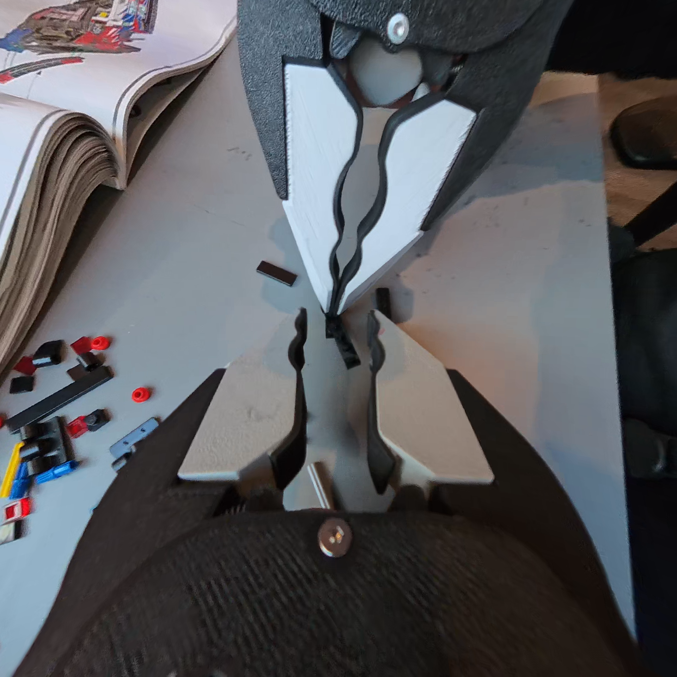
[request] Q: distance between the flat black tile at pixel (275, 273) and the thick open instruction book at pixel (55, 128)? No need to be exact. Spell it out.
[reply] Thirteen centimetres.
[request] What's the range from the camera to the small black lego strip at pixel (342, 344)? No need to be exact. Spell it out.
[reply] Sixteen centimetres.
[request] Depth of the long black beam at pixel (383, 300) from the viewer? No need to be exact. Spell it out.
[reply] Seventeen centimetres.
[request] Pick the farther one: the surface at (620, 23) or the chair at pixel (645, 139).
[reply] The chair at pixel (645, 139).
